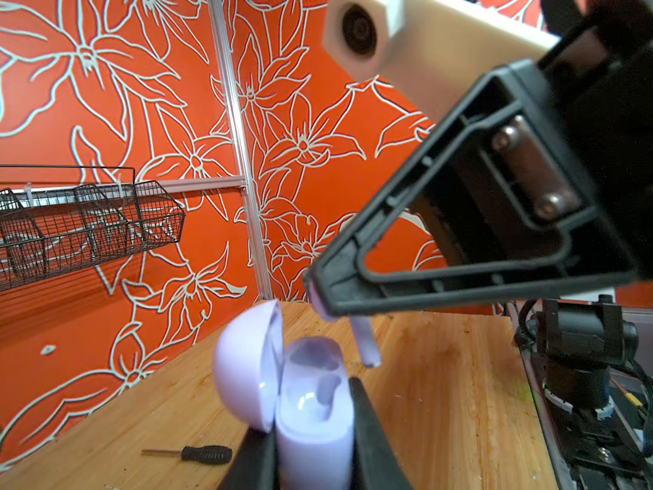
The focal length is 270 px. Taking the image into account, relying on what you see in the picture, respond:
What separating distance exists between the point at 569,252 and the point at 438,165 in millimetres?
40

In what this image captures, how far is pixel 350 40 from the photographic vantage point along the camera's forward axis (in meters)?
0.122

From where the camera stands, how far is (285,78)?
0.802 m

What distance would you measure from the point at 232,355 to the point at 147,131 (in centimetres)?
76.2

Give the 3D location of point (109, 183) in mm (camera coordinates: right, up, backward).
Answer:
(-460, 121, -550)

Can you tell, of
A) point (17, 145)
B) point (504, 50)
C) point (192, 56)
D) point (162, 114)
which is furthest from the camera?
point (192, 56)

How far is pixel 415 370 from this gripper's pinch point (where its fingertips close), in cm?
47.1

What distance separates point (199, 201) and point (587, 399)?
34.07 inches

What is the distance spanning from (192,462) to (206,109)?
0.811 meters

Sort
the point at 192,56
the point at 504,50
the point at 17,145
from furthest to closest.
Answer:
the point at 192,56
the point at 17,145
the point at 504,50

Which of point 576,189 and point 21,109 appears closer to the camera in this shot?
point 576,189

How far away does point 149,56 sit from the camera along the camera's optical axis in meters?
0.646

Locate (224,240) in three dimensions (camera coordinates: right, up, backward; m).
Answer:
(-0.329, 0.014, -0.864)

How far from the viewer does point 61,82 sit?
490 mm

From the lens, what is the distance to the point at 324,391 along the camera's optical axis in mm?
73

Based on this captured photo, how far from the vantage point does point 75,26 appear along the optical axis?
509 mm

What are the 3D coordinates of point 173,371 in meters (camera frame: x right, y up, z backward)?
(-0.342, -0.263, -0.601)

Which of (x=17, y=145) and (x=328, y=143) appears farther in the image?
(x=328, y=143)

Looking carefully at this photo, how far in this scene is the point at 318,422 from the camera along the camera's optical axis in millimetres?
67

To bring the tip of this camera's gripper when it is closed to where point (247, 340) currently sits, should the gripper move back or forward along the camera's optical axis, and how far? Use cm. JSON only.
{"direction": "back", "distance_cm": 2.4}

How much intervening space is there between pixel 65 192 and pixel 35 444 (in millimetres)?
416

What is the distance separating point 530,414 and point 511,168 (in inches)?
17.43

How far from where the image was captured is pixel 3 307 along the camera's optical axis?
0.431 meters

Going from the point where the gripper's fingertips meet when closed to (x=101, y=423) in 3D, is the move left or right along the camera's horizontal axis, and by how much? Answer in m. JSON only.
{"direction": "left", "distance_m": 0.400}

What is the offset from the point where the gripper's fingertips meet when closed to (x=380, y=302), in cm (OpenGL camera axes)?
(2.0, 3.3, 2.0)

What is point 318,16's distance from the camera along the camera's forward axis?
72.2cm

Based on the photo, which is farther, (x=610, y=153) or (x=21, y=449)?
(x=21, y=449)
